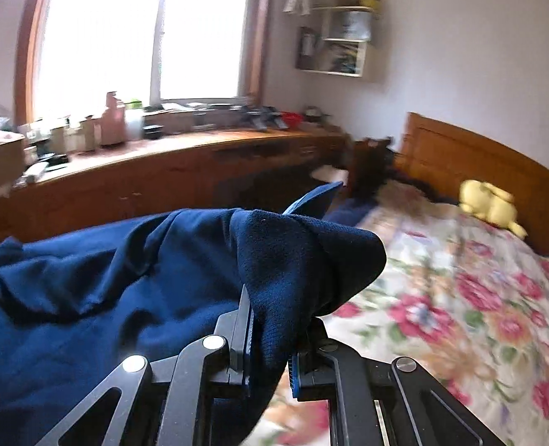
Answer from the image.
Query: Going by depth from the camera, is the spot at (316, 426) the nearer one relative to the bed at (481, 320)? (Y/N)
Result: Y
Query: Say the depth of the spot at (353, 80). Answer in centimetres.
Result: 161.3 cm
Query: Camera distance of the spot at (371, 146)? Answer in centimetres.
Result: 109.4 cm
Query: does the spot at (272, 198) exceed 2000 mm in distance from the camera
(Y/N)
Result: N
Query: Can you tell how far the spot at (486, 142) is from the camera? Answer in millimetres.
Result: 1123 mm
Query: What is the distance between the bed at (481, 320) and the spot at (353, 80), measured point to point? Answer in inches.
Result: 66.6 in
